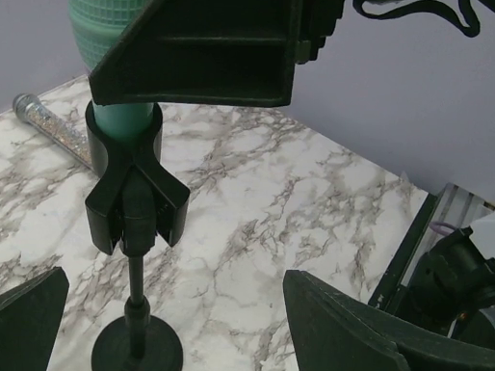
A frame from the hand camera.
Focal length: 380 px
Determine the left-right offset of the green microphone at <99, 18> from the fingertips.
left: 32 mm
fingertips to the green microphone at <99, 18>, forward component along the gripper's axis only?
83 mm
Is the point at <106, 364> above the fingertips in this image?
no
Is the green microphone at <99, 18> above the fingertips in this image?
yes
